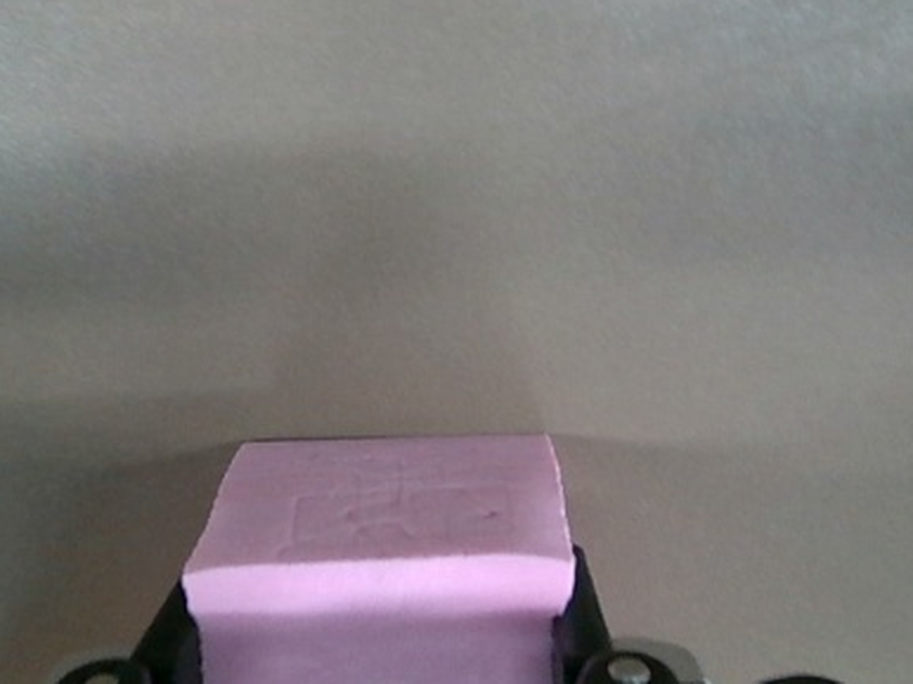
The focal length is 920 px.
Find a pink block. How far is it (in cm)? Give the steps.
Pixel: (377, 583)
Edge pixels: (202, 628), (549, 628)
Span in pixels = 549 - 202 = 347 px
Actual span ~ 5.0 cm
Depth = focal length * actual span / span in pixels = 920 * 5.0 / 347 = 13.3 cm
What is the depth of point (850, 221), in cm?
17.7
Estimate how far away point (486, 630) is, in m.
0.130
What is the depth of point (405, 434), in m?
0.183
